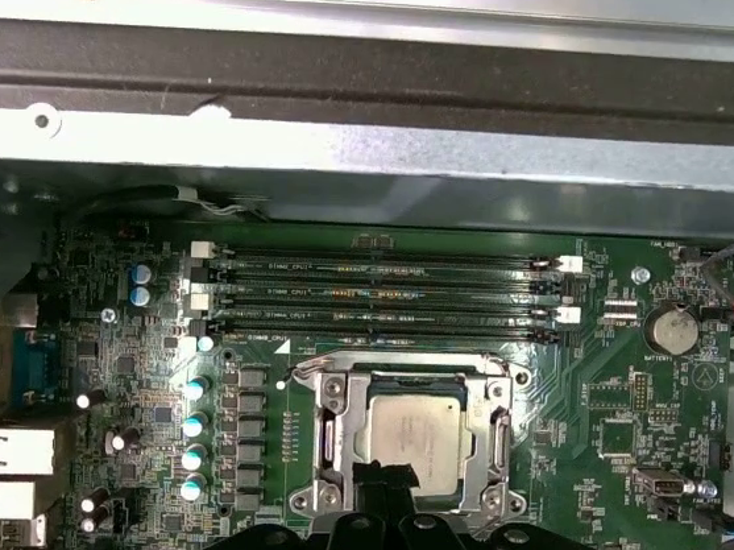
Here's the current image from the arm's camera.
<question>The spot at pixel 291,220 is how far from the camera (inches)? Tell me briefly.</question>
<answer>Looks like 8.4 inches.</answer>
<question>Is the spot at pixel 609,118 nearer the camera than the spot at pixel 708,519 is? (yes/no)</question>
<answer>yes</answer>
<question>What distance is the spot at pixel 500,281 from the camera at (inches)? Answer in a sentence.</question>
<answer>The spot at pixel 500,281 sits about 8.9 inches away.</answer>
